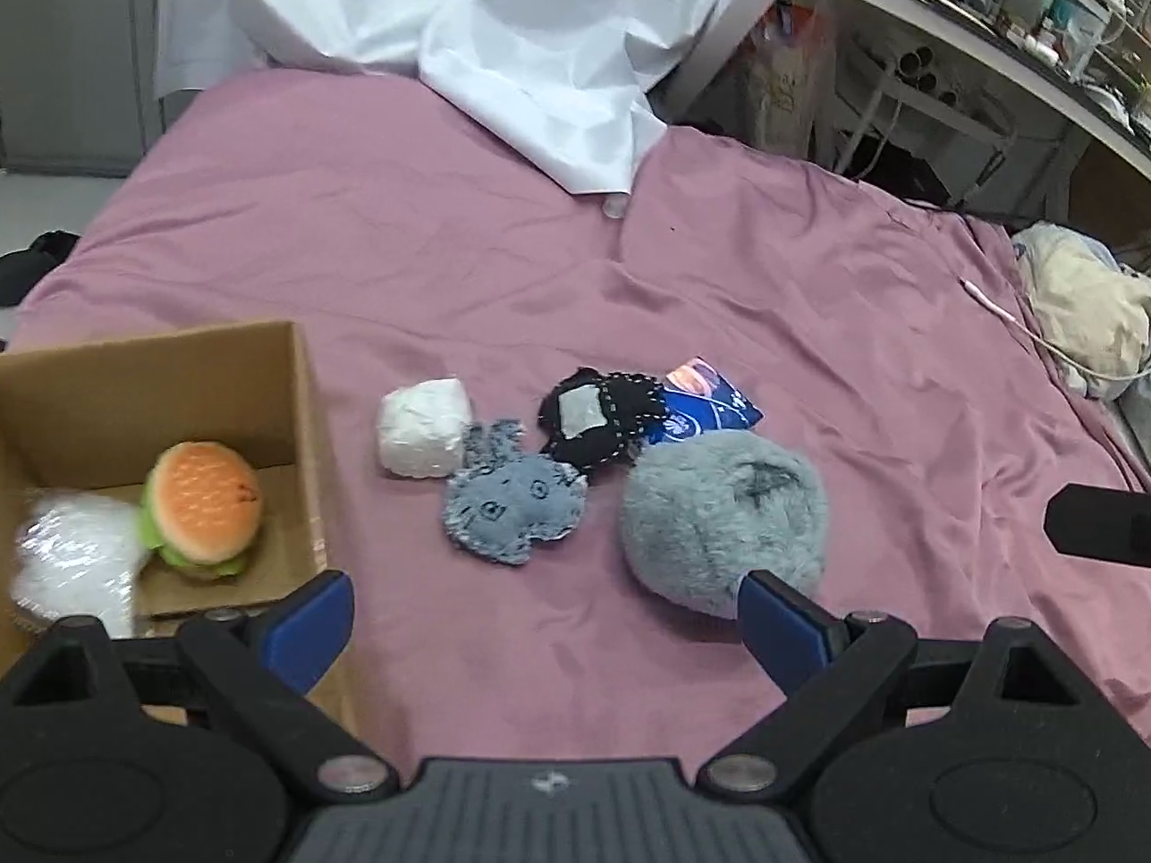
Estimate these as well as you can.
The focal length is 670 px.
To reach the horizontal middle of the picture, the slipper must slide right.
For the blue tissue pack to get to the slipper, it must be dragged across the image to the left.
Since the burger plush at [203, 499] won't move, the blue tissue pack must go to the left in the image to meet it.
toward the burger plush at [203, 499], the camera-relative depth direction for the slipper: closer
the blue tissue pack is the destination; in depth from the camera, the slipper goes closer
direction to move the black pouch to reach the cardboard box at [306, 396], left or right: left
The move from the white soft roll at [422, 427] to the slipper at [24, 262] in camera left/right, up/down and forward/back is 842 millimeters to the left, 274 millimeters up and 556 millimeters forward.
